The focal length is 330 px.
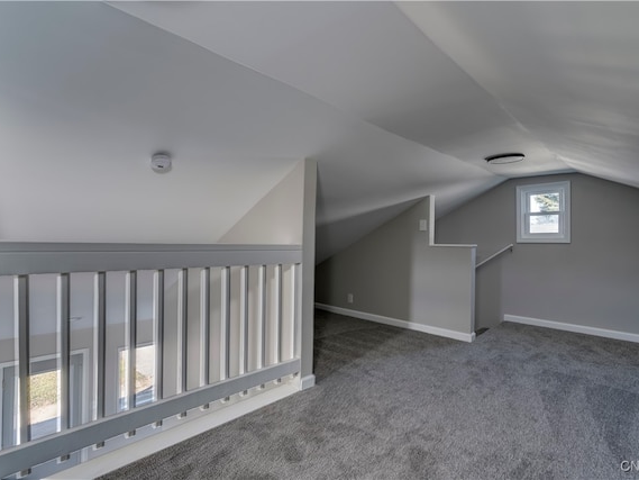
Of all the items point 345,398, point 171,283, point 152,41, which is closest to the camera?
point 152,41

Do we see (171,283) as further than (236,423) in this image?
Yes

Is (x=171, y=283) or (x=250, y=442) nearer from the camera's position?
(x=250, y=442)

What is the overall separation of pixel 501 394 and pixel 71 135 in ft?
10.2

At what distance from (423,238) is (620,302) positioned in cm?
234

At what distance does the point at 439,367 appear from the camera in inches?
115

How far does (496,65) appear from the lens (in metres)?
1.51

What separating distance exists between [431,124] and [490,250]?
313 centimetres

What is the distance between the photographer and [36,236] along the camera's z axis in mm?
2032

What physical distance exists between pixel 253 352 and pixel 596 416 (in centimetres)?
253

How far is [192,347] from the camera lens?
3.16 metres

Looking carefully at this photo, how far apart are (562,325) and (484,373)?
7.52ft

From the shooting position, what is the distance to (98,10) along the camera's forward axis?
111 cm

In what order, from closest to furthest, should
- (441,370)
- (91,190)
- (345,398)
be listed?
(91,190) < (345,398) < (441,370)

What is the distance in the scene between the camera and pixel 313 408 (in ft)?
7.04

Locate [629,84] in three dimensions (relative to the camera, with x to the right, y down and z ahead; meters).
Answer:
(1.10, -0.55, 1.22)

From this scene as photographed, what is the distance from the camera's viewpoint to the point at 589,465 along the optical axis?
167 cm

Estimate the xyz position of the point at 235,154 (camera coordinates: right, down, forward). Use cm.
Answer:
(-56, -56, 214)

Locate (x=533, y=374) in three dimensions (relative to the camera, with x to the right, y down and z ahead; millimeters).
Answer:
(1756, 1108, 2782)

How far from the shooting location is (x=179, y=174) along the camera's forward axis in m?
2.10

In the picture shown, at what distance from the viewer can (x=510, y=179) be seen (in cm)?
471

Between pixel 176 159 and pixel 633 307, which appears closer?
pixel 176 159

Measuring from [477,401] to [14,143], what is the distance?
10.0 ft
